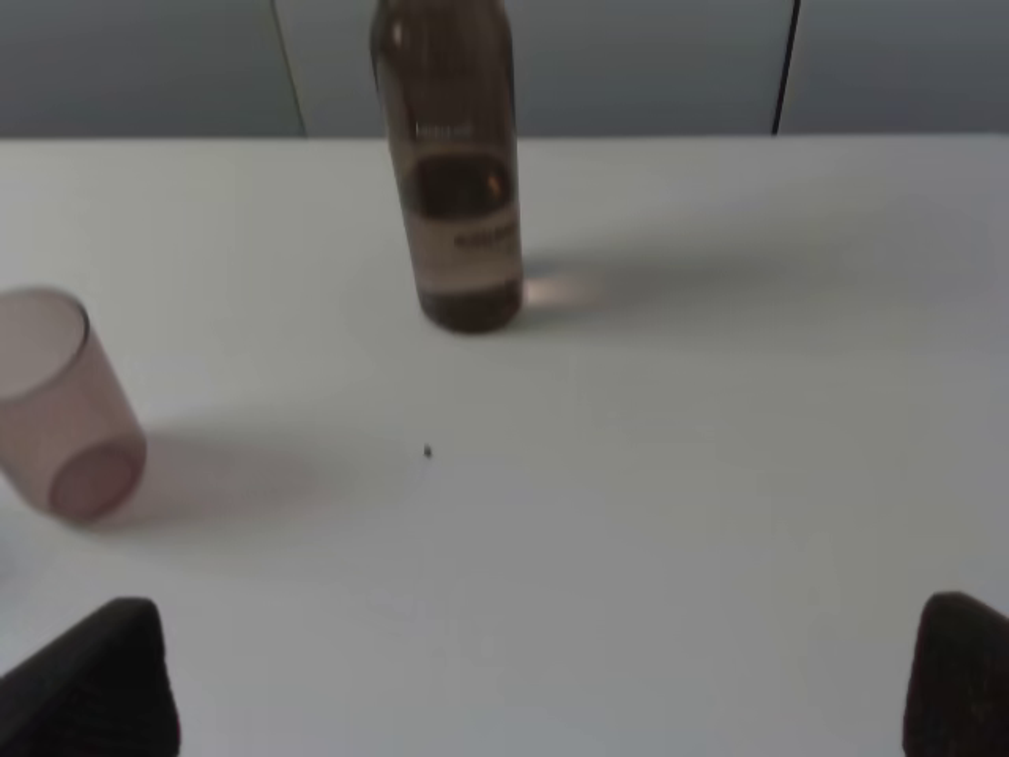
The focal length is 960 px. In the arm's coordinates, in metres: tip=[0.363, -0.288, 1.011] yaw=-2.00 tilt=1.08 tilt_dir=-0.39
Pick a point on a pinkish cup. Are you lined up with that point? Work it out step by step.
Pinkish cup: pixel (55, 410)
Spot straight below the gripper: below the image
Gap right in the image ≈ -0.198 m
Gap up in the image ≈ 0.197 m
Image right, in the arm's axes = (cos(yaw), sin(yaw)) = (cos(-2.00), sin(-2.00)) = (-0.416, -0.909)
Image up, in the arm's axes = (-sin(yaw), cos(yaw)) = (0.909, -0.416)
Move = gap right × image right + gap up × image up = -0.198 × (-0.416, -0.909) + 0.197 × (0.909, -0.416) = (0.261, 0.098) m
Goal = tip + move = (0.363, -0.288) + (0.261, 0.098) = (0.624, -0.190) m
Distance to move = √(0.261² + 0.098²) = 0.279 m
Lined up (within 0.02 m)? 0.279 ≥ 0.02, so no
